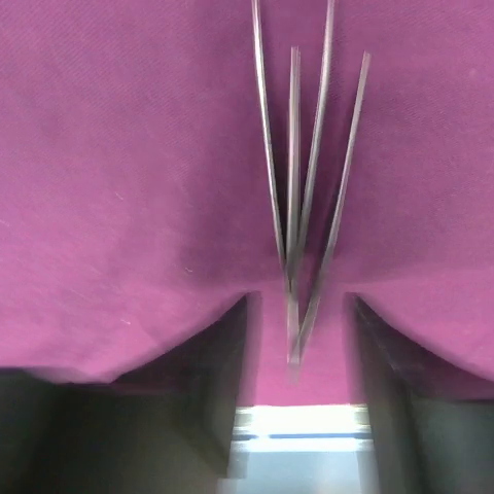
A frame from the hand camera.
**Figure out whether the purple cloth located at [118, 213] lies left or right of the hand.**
left

